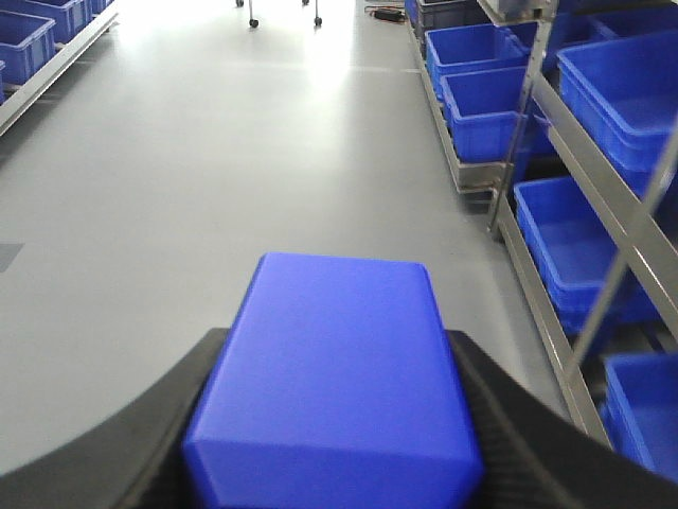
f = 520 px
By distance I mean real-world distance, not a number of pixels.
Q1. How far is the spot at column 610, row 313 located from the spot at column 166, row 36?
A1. About 3.09m.

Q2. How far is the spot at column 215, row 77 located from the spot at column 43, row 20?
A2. About 0.82m.

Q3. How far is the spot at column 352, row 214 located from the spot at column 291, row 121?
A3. About 0.77m.

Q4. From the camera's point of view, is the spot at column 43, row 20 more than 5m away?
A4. No.

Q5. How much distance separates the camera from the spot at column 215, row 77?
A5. About 2.81m.

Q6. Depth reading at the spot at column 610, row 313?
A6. About 1.04m.

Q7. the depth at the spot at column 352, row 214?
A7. About 1.87m.

